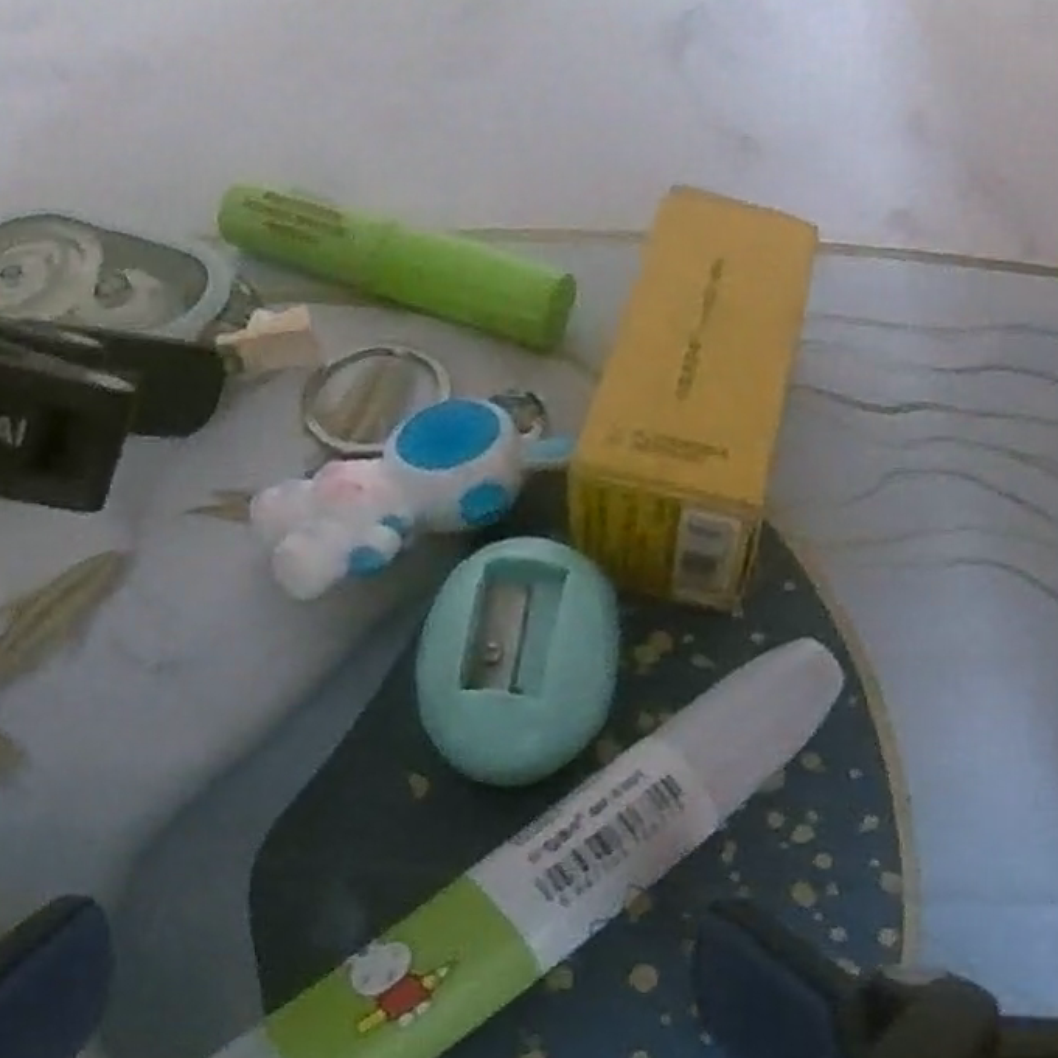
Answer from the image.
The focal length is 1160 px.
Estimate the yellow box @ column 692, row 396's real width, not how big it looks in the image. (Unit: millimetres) 30 millimetres.
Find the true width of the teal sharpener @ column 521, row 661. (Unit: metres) 0.031 metres.
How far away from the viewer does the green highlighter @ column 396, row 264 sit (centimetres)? 23.0 centimetres.
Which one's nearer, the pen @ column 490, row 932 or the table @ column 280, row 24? The pen.
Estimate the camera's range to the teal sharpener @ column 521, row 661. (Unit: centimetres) 17.3 centimetres.
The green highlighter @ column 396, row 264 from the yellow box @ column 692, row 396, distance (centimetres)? 8.0 centimetres.
